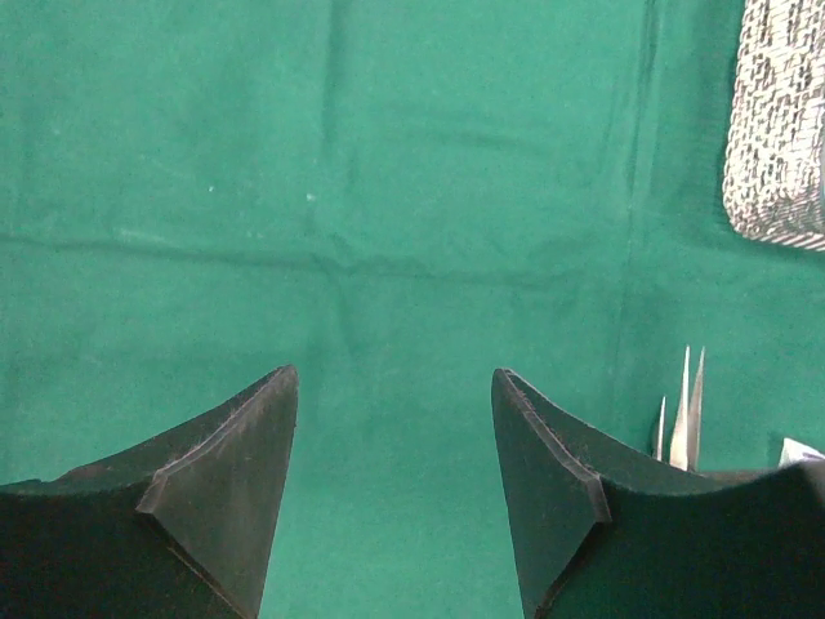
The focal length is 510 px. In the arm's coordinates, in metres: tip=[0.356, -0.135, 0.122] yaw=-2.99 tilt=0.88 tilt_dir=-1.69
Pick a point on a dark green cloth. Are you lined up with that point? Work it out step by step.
Dark green cloth: at (396, 199)
Where the gripper would land, going straight down: (337, 346)
Offset right in the picture ≈ 0.029 m
Offset up in the picture ≈ 0.072 m
Picture right, in the arm's axes = (cos(yaw), sin(yaw)) = (cos(-2.99), sin(-2.99)) = (-0.989, -0.151)
Picture up, in the arm's axes = (-sin(yaw), cos(yaw)) = (0.151, -0.989)
Move = offset right · picture right + offset up · picture up = 0.029 · (-0.989, -0.151) + 0.072 · (0.151, -0.989) = (-0.018, -0.076) m
Target = tip + move = (0.356, -0.135) + (-0.018, -0.076) = (0.338, -0.211) m
Length of the move = √((-0.018)² + (-0.076)²) = 0.078 m
Lined up (within 0.02 m)? 0.078 ≥ 0.02, so no
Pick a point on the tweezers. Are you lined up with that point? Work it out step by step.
Tweezers: at (683, 451)
Where the gripper would land, going straight down: (337, 346)
Offset right in the picture ≈ 0.218 m
Offset up in the picture ≈ -0.074 m
Picture right, in the arm's axes = (cos(yaw), sin(yaw)) = (cos(-2.99), sin(-2.99)) = (-0.989, -0.151)
Picture up, in the arm's axes = (-sin(yaw), cos(yaw)) = (0.151, -0.989)
Move = offset right · picture right + offset up · picture up = 0.218 · (-0.989, -0.151) + (-0.074) · (0.151, -0.989) = (-0.227, 0.040) m
Target = tip + move = (0.356, -0.135) + (-0.227, 0.040) = (0.129, -0.095) m
Length of the move = √((-0.227)² + 0.040²) = 0.230 m
Lined up (within 0.02 m)? 0.230 ≥ 0.02, so no
